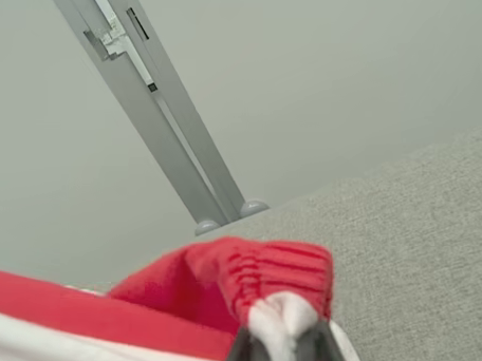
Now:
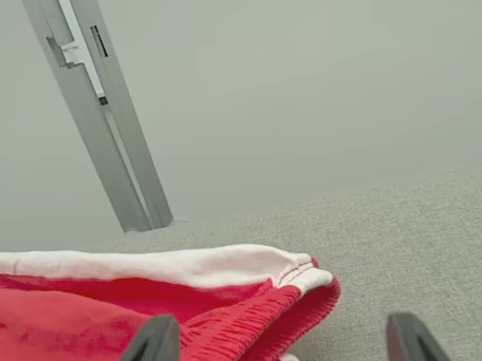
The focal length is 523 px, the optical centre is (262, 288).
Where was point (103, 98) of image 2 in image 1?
[152, 85]
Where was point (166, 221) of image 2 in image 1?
[238, 205]
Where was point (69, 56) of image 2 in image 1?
[111, 48]
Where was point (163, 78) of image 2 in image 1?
[211, 50]
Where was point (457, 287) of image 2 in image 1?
out of view
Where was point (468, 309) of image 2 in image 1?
out of view
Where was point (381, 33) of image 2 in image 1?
out of view
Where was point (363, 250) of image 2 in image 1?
out of view
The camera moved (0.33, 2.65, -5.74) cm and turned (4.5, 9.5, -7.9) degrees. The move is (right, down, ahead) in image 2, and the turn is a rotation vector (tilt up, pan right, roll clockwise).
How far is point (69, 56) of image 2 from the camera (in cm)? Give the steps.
Match in image 1: (111, 48)
Lens distortion: small
With the camera's turn undone = (111, 48) rotated by (-4.5, -9.5, 7.9) degrees = (52, 59)
Parallax in x = 52 − 69 = -17 px
Pixels from centre = 52 − 262 = -210 px
Depth = (focal length × move right − pixels from centre × move ahead) / parallax = (523 × 0.33 − (-210) × (-5.74)) / (-17) = (172.59 − 1205.4) / (-17) = -1032.81 / (-17) = 60.8 cm
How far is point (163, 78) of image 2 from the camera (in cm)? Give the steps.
Match in image 1: (211, 50)
Lens distortion: small
With the camera's turn undone = (211, 50) rotated by (-4.5, -9.5, 7.9) degrees = (155, 82)
Parallax in x = 155 − 163 = -8 px, too small to triangulate
Depth ≈ 63.5 cm
